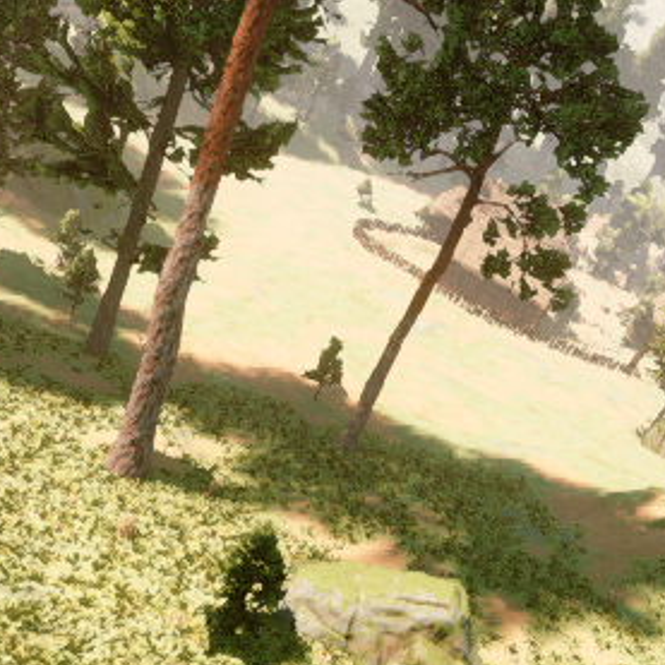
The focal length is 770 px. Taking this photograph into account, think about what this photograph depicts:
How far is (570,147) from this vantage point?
25426mm

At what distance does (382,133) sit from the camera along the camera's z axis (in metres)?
30.7

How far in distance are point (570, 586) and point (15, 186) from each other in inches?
1798

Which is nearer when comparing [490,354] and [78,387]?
[78,387]

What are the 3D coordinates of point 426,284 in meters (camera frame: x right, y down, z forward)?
(4.22, -2.00, 33.38)

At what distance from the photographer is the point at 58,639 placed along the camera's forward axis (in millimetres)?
17938

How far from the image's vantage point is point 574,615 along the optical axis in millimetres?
25203

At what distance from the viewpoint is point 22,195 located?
55.5m

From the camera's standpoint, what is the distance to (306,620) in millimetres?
20929

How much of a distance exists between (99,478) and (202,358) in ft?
53.7

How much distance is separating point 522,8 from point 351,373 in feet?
85.2

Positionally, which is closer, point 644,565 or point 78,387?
point 644,565

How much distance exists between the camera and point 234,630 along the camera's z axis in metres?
20.1

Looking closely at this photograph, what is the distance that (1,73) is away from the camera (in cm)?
3822

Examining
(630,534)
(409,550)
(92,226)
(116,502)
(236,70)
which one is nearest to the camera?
(236,70)

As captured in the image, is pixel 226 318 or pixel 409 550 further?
pixel 226 318

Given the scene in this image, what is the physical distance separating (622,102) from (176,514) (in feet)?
68.6

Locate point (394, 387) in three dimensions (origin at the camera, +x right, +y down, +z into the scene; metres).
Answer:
(4.16, 3.64, 48.51)

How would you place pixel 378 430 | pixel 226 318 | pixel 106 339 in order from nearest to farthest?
pixel 106 339 < pixel 378 430 < pixel 226 318

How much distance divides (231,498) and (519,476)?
54.7ft

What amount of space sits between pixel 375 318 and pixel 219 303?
45.7 ft

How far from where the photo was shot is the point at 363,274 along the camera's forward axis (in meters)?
65.5

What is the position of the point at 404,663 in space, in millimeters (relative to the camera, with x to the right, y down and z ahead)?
(2064, 9283, 20770)
